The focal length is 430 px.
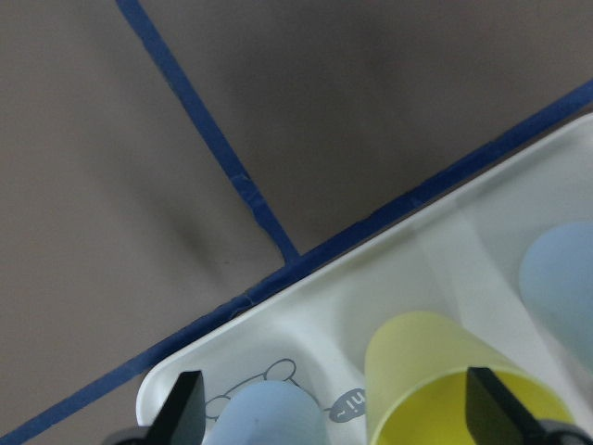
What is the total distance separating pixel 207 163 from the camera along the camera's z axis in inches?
8.69

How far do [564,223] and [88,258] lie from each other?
0.816 feet

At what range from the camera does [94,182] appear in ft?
0.729

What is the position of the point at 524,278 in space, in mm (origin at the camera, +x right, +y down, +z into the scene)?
(114, 27, 217)

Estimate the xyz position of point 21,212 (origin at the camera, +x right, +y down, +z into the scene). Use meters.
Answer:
(-0.145, -0.006, 0.225)

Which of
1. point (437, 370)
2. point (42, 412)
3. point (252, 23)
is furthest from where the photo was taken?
point (42, 412)

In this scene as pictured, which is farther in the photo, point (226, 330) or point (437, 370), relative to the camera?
point (226, 330)

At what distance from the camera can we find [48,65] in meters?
0.214

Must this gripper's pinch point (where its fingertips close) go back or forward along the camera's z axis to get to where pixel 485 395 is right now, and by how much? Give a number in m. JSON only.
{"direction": "back", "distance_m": 0.032}

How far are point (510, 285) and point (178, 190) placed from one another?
180mm

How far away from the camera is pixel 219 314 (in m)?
0.233

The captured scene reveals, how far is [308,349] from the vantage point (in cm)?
23.2

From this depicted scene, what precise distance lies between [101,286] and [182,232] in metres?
0.054

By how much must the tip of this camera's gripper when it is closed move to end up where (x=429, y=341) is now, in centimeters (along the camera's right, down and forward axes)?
(4.2, -0.9, 1.8)

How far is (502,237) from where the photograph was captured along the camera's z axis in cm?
22.1

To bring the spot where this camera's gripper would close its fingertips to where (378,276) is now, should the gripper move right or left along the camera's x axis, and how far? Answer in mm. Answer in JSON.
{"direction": "right", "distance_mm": 29}

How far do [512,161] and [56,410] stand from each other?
0.916 ft

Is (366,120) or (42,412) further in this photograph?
(42,412)

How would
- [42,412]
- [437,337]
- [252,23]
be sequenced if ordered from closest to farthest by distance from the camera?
[437,337] < [252,23] < [42,412]

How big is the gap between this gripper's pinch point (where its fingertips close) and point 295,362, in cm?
7.7

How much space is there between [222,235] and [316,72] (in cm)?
9.5

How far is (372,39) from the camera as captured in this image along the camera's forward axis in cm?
21.1

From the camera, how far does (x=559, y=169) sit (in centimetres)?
21.6

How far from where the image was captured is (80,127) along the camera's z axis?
0.218 m

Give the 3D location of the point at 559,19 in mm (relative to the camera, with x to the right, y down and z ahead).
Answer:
(128, -100, 210)

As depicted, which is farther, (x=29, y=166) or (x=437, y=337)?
(x=29, y=166)

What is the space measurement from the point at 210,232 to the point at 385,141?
10.2 centimetres
